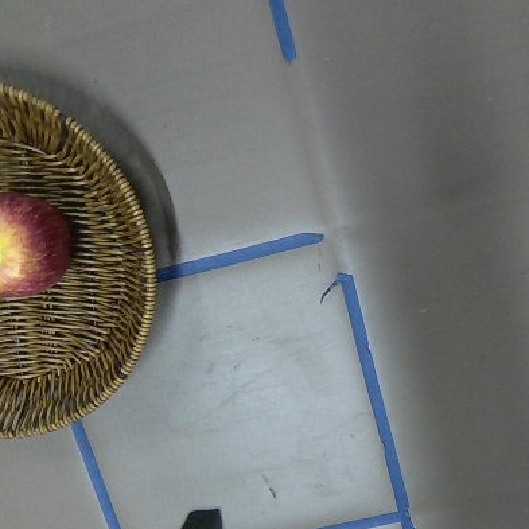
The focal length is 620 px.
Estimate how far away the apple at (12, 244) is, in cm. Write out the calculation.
Real span ~ 6.8 cm
Opposite edges: (12, 193), (12, 296)
Span in the image = 296 - 193 = 103 px
Distance from the camera = focal length * real span / span in the image = 620 * 6.8 / 103 = 40.9 cm
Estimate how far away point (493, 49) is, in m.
0.426
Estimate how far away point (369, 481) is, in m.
0.504
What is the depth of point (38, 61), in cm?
43.3
